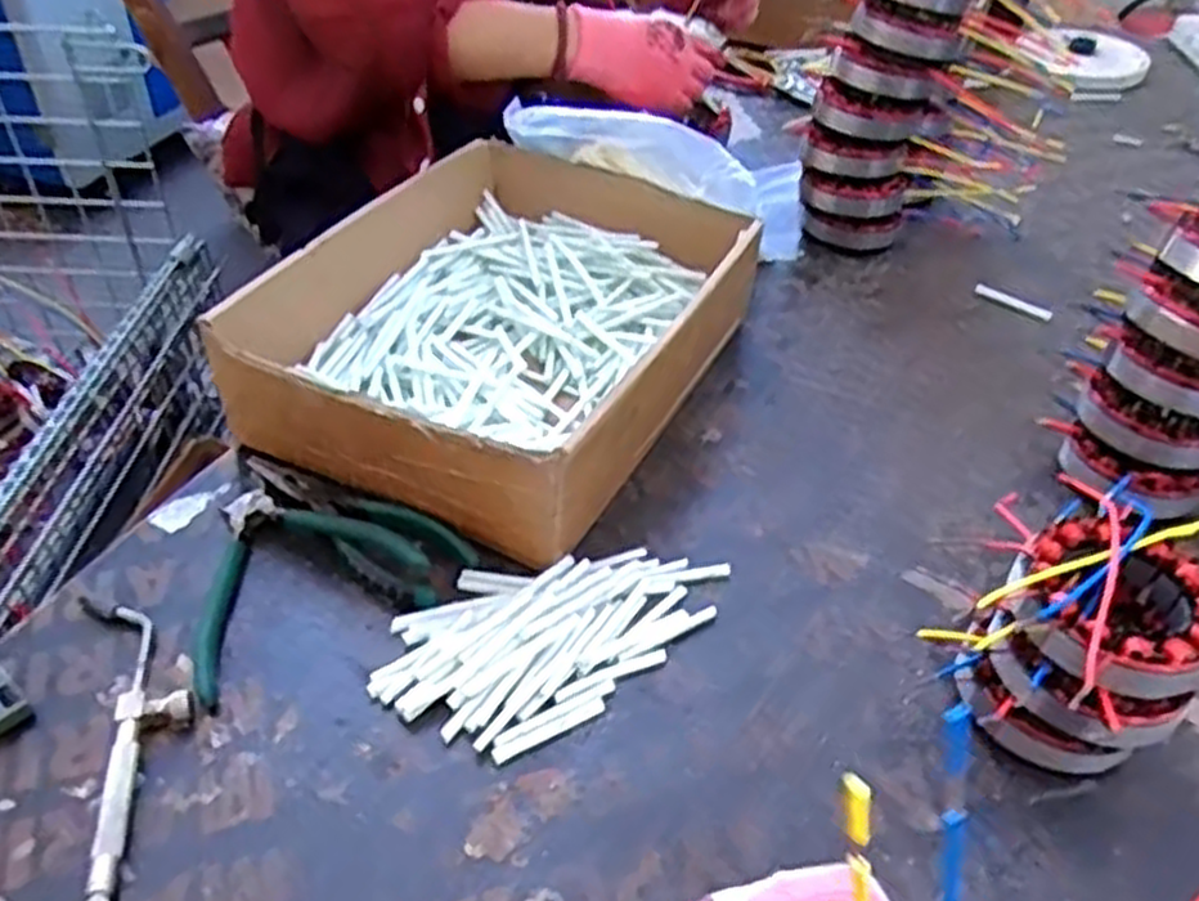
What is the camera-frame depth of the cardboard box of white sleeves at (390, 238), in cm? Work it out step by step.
Edge pixels: (203, 314), (622, 490)
Actual size across the view ≈ 30.7 cm
Apparent size = √((622 − 203)² + (490 − 314)²) = 454 px
Focal length ≈ 950 px
Depth = focal length × actual size / apparent size = 950 × 30.7 / 454 = 64.2 cm
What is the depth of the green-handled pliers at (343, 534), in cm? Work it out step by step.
Edge pixels: (195, 699), (421, 549)
Actual size across the view ≈ 14.5 cm
Apparent size = √((421 − 195)² + (699 − 549)²) = 271 px
Depth = focal length × actual size / apparent size = 950 × 14.5 / 271 = 50.8 cm
